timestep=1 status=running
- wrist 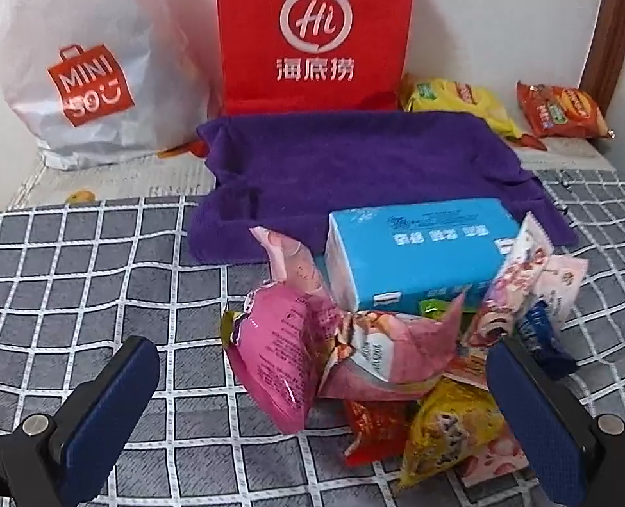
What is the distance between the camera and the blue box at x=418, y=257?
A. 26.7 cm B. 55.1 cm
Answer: A.
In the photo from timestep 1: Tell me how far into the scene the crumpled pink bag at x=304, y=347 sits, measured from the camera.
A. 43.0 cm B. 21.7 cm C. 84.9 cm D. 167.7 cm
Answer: B.
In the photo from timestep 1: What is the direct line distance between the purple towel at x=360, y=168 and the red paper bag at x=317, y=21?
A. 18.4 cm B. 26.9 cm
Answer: A.
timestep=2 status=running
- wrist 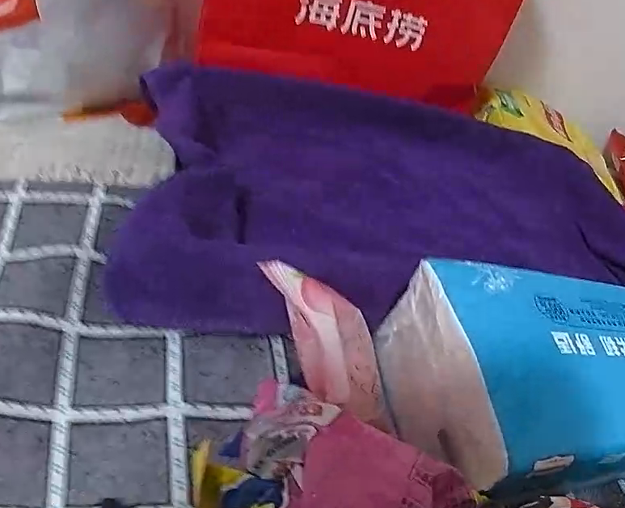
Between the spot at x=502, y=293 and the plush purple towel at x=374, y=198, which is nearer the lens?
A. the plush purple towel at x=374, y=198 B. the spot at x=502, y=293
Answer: B.
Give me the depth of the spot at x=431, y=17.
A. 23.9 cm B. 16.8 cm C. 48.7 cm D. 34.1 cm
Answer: D.
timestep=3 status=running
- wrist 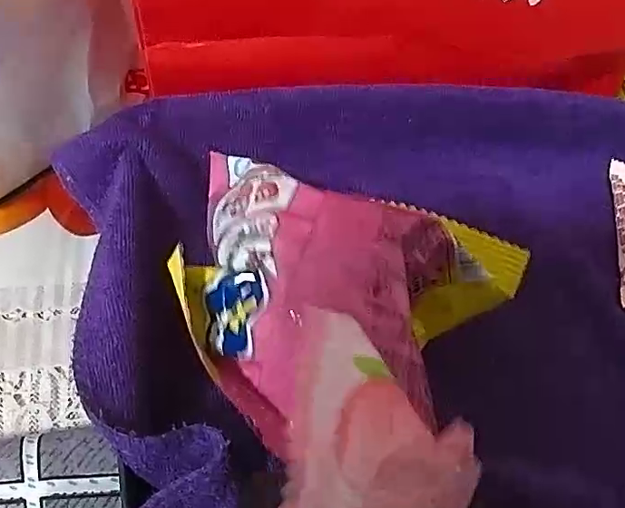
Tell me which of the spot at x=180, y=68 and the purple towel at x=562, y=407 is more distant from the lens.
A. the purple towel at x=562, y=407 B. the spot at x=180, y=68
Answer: B.
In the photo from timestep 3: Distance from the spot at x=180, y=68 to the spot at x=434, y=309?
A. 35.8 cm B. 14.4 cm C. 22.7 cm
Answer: B.
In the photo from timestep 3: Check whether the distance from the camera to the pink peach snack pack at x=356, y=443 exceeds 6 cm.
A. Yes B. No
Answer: A.
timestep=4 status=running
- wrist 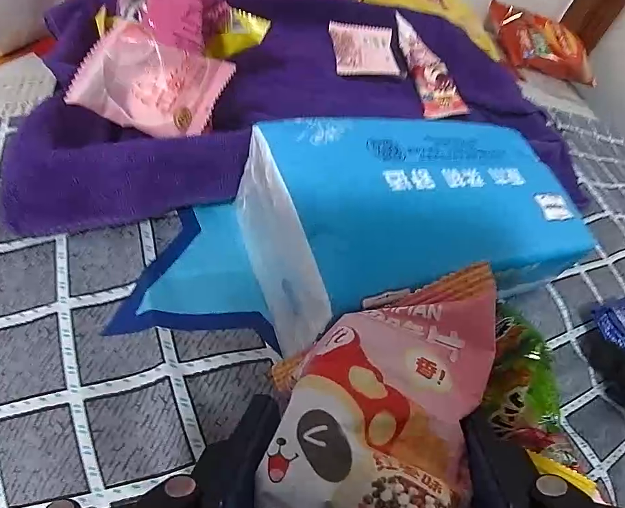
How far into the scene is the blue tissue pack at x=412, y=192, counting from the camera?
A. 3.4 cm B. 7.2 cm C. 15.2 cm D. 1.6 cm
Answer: C.
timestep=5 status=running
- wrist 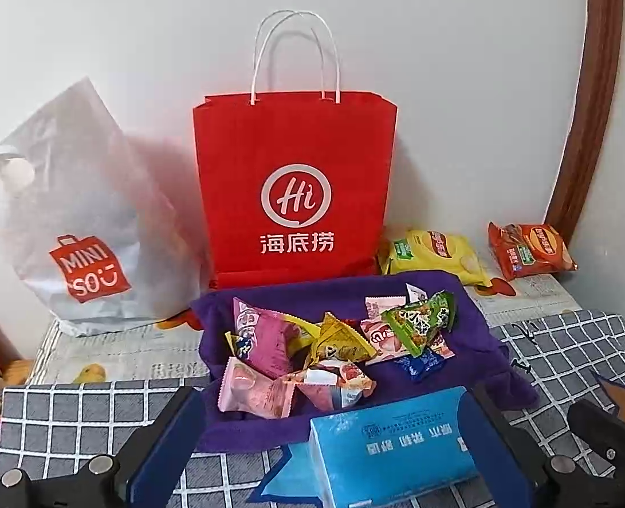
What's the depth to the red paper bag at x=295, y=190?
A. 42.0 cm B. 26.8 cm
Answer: A.
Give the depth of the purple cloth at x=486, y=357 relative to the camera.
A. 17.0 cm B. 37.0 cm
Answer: B.
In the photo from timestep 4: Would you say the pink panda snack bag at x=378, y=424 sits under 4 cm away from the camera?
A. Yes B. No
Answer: B.
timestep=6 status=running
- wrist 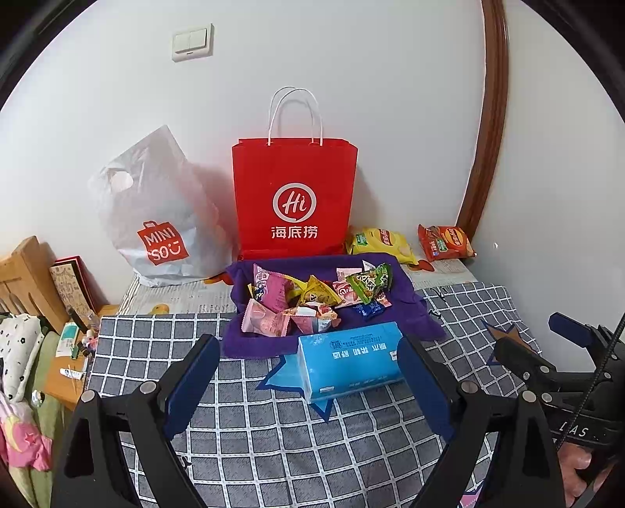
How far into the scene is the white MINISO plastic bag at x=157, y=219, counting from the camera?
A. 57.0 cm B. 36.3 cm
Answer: B.
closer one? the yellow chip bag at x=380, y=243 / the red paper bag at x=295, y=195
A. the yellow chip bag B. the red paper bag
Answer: B.
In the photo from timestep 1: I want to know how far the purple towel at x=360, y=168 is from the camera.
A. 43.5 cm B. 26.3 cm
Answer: A.
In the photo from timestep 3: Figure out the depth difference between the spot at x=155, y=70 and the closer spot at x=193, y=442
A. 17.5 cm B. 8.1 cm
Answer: B.
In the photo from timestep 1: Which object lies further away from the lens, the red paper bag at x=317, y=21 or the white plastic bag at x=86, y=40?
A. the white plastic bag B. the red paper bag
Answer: B.
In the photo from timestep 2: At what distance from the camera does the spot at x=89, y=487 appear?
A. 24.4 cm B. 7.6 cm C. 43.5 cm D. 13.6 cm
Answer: D.
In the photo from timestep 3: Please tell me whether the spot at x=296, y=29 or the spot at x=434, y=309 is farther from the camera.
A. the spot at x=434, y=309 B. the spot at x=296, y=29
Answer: B.
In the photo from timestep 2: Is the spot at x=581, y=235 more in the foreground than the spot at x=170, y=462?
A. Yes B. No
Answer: B.
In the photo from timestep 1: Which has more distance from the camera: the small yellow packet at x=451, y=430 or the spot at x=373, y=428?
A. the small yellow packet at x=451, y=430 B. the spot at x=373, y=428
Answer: B.
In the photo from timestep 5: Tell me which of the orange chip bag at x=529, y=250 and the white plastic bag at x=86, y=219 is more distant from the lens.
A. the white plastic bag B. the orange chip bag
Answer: B.
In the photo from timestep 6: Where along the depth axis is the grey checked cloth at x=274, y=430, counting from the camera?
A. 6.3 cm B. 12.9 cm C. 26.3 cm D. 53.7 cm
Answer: C.
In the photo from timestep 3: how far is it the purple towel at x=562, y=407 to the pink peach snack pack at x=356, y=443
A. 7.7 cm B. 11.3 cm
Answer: B.
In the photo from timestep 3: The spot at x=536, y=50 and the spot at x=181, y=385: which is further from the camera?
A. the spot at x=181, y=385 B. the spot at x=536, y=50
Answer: B.
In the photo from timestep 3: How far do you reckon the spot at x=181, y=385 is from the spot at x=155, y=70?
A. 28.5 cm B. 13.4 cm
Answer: B.
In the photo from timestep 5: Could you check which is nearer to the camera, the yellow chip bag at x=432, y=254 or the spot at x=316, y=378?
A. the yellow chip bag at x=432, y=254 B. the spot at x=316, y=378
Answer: B.
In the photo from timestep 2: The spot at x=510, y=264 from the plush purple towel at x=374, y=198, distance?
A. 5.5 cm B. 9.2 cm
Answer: B.
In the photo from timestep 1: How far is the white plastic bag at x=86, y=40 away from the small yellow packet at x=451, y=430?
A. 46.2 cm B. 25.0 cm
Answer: A.
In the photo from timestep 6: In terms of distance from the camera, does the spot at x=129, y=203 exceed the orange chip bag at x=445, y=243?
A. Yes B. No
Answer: B.
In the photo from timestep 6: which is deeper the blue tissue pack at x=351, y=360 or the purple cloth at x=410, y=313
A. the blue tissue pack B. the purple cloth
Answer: B.
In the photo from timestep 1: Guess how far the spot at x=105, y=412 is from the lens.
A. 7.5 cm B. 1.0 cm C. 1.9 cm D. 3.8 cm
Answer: A.
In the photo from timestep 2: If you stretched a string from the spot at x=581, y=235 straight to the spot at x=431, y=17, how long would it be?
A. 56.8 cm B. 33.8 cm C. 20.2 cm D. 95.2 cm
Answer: C.
